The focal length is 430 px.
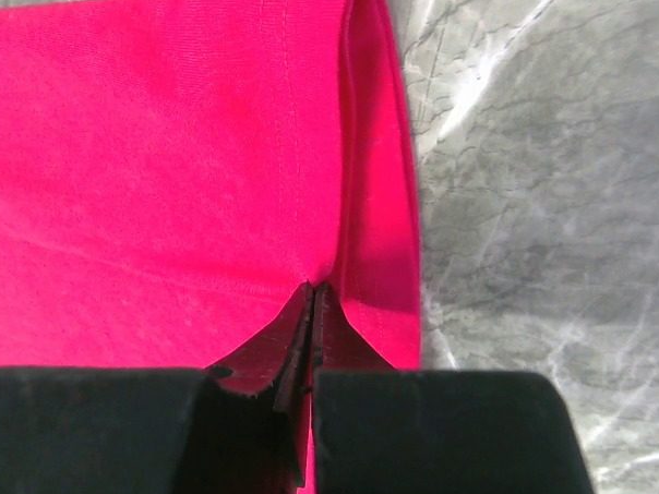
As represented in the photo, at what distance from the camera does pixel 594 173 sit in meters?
0.11

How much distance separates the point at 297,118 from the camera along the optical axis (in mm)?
125

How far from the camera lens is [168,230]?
0.17m

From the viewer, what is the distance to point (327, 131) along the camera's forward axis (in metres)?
0.12

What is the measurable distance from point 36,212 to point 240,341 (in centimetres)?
10.4

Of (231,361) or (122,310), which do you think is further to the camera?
(122,310)

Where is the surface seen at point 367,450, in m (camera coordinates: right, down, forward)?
(0.003, 0.014, 0.030)

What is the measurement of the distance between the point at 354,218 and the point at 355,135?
0.088 feet

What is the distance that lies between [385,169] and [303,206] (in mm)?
31

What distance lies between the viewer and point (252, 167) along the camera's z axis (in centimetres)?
14.0

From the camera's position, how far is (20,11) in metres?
0.14

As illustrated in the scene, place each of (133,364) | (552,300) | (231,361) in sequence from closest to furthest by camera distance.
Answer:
(231,361), (552,300), (133,364)

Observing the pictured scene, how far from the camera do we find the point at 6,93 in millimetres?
154

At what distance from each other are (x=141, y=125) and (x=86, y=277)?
94 millimetres

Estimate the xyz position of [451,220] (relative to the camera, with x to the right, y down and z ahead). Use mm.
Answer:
(37, -8, 129)

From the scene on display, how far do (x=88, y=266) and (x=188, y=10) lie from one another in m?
0.13

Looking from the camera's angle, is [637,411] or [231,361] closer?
[231,361]

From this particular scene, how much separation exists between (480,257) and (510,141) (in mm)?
38

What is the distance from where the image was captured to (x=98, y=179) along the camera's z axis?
0.541 ft

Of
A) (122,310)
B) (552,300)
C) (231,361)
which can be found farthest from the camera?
(122,310)

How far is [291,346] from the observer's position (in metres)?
0.09

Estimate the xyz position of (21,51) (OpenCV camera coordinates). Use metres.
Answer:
(-0.103, -0.065, 0.142)

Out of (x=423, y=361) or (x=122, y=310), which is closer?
(x=423, y=361)
